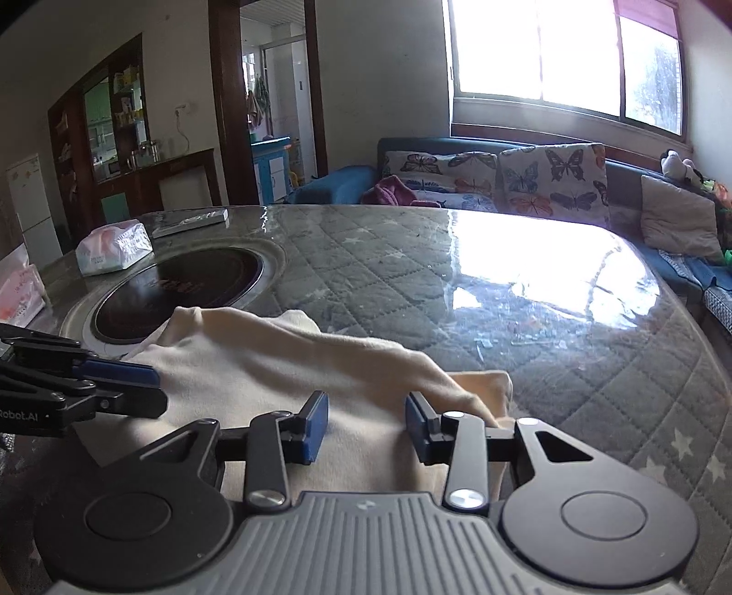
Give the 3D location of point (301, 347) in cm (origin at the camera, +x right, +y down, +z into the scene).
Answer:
(-4.2, 1.9, 21.5)

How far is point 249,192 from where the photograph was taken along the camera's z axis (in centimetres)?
244.0

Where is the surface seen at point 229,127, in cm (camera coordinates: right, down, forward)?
(-100.1, -139.4, 206.6)

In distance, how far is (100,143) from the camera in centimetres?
300.1

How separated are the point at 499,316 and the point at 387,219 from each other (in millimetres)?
293

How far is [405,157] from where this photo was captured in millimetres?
1665

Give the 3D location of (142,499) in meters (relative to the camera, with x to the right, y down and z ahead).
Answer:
(-0.041, 0.033, 0.046)

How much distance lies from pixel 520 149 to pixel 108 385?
6.109ft

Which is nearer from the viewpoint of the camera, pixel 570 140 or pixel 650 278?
pixel 650 278

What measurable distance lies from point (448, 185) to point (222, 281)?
151.6cm

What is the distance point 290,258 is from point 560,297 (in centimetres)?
30.8

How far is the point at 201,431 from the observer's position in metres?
0.087

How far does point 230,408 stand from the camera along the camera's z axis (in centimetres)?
17.1

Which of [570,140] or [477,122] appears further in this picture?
[477,122]

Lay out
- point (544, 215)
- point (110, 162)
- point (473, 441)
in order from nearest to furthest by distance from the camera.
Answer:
point (473, 441), point (544, 215), point (110, 162)

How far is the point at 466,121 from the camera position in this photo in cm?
211.1

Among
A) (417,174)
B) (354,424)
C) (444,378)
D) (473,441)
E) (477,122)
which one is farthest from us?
(477,122)

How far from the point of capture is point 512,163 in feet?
4.946

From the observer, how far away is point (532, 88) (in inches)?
75.28

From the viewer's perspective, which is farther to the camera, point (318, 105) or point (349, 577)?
point (318, 105)

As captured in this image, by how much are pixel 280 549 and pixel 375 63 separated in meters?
2.161

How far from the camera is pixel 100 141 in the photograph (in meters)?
2.976

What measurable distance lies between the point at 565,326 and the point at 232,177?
8.459 feet
